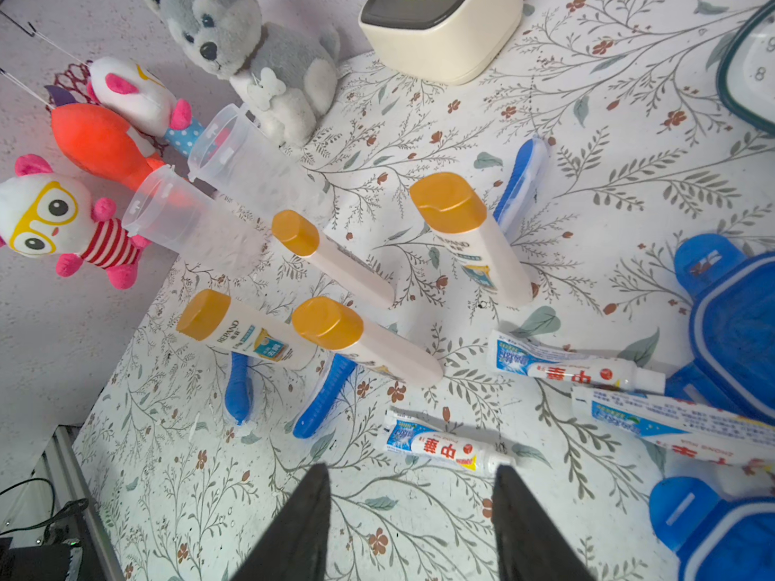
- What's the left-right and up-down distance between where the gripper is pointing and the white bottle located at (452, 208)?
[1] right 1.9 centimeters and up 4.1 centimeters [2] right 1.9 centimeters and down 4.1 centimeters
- 1
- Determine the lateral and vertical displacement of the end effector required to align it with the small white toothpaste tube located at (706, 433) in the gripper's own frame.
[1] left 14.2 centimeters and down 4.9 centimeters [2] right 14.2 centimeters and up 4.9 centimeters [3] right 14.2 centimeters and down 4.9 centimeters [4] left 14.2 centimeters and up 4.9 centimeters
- 3
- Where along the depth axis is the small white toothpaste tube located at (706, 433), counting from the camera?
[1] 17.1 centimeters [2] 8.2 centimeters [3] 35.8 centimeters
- 1
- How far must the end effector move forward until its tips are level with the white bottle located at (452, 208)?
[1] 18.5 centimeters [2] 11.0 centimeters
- 2
